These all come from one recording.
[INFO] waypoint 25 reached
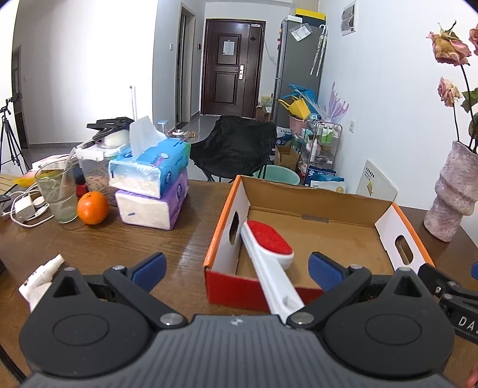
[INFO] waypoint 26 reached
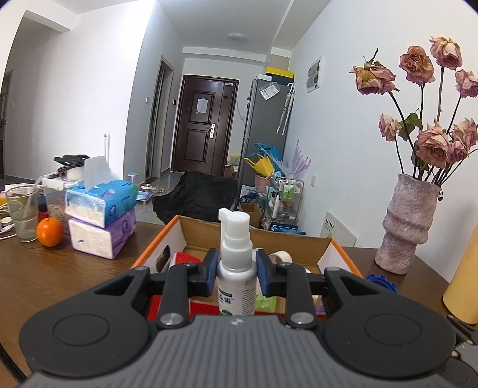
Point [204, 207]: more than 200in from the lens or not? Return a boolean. false
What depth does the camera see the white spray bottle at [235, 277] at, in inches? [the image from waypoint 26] 4.8in
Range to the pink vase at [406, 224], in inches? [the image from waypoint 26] 16.1in
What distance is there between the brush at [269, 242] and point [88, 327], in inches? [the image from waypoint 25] 9.6in
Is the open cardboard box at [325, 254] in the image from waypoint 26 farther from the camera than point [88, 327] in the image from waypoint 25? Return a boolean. true
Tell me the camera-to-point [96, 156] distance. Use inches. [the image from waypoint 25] 13.5in
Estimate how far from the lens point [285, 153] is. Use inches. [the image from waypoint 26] 112.3in
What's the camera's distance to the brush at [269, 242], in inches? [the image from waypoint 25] 10.8in
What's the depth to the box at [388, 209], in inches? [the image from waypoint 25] 15.3in
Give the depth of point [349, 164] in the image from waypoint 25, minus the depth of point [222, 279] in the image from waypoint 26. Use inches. 58.8in
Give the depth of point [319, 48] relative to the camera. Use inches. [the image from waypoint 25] 87.0in
